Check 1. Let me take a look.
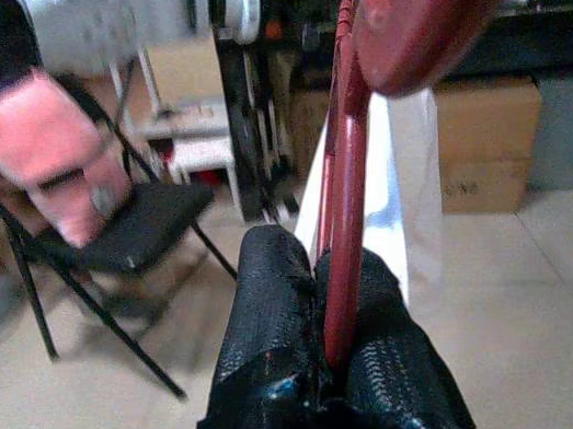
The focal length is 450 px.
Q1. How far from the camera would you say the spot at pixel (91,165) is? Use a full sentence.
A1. The range from the camera to the spot at pixel (91,165) is 97.7 cm.

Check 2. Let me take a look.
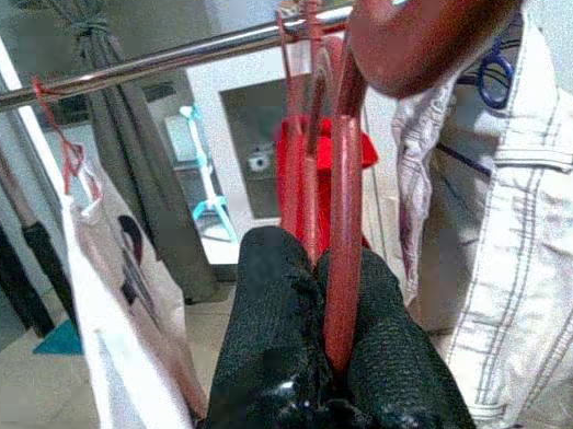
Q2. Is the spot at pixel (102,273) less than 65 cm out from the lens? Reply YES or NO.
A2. YES

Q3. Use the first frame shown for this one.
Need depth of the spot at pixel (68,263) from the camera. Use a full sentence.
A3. By my estimate, the spot at pixel (68,263) is 95.3 cm from the camera.

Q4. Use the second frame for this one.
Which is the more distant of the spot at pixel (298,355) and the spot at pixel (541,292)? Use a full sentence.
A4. Seen from the camera, of the spot at pixel (298,355) and the spot at pixel (541,292) the further one is the spot at pixel (541,292).

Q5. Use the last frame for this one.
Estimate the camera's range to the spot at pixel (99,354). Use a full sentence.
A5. The distance between the lens and the spot at pixel (99,354) is 42.0 cm.

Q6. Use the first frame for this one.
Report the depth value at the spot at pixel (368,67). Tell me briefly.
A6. The depth of the spot at pixel (368,67) is 5.3 cm.

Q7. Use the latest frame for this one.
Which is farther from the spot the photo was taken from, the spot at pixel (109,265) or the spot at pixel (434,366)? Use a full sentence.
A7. Between the spot at pixel (434,366) and the spot at pixel (109,265), the one that lies farther from the camera is the spot at pixel (109,265).

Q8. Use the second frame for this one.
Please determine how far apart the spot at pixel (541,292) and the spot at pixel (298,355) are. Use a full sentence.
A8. The segment joining the spot at pixel (541,292) and the spot at pixel (298,355) has a length of 29.7 cm.

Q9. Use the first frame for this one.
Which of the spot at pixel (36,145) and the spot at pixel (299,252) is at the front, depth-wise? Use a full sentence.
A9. Of the spot at pixel (36,145) and the spot at pixel (299,252), the camera is closer to the spot at pixel (299,252).

